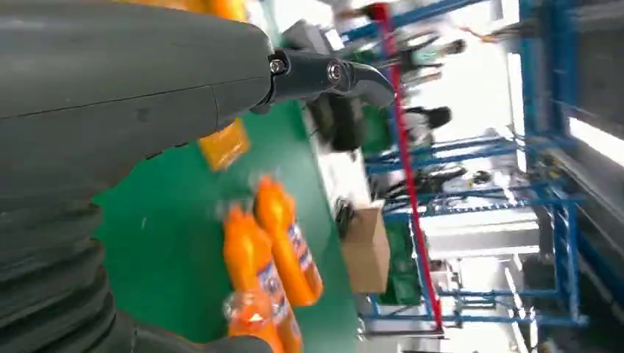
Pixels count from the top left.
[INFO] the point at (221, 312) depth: 0.449 metres
